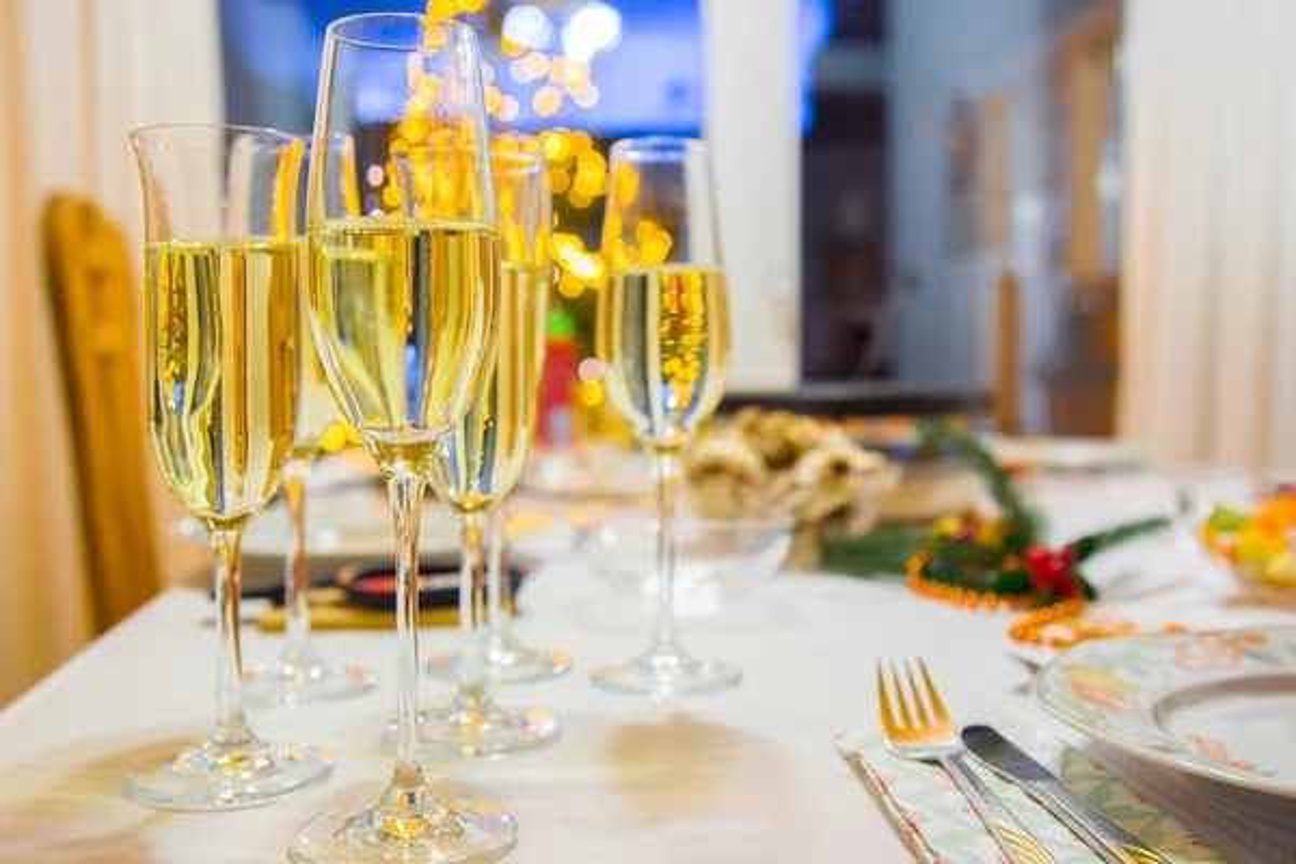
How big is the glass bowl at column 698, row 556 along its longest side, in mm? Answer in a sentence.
Taking its longest dimension, the glass bowl at column 698, row 556 measures about 116 mm.
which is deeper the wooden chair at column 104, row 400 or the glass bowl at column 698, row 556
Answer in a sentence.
Depth comparison of the wooden chair at column 104, row 400 and the glass bowl at column 698, row 556: the farther is the wooden chair.
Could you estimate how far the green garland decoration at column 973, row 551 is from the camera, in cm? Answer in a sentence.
Seen from the camera, the green garland decoration at column 973, row 551 lies at a depth of 112.4 cm.
